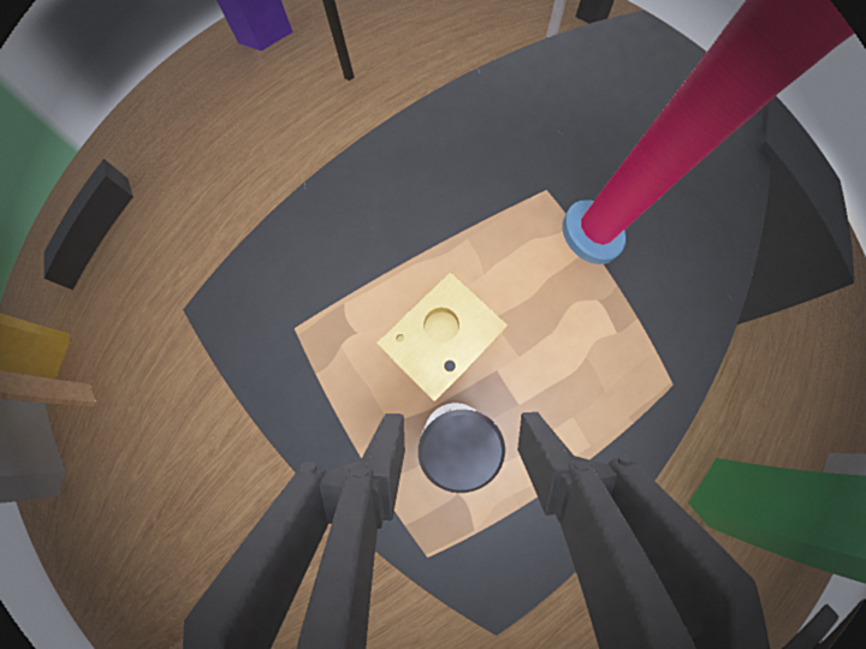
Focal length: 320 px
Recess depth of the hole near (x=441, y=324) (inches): 0.8 inches
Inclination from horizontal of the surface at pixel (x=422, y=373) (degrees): 0°
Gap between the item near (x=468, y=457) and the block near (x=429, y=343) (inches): 0.4 inches
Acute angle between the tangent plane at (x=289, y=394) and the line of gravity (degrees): 90°
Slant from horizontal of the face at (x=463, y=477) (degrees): 0°
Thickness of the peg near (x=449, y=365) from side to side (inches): 0.5 inches
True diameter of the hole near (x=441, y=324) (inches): 1.4 inches
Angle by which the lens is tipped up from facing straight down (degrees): 12°
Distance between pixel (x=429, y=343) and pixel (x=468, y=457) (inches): 4.9 inches
